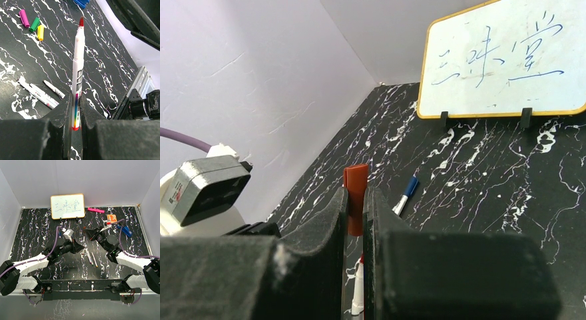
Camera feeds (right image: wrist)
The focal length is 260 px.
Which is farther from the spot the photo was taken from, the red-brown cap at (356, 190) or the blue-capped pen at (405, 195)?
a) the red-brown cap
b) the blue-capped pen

b)

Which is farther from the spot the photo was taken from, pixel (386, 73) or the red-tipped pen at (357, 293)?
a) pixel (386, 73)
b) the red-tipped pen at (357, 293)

a)

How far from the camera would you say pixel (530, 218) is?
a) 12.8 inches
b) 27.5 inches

a)

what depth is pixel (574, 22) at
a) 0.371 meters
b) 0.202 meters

a)

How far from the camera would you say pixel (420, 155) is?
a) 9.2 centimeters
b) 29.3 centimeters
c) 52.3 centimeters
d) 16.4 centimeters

c)

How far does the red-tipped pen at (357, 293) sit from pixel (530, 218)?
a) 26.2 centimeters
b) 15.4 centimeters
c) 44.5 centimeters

a)

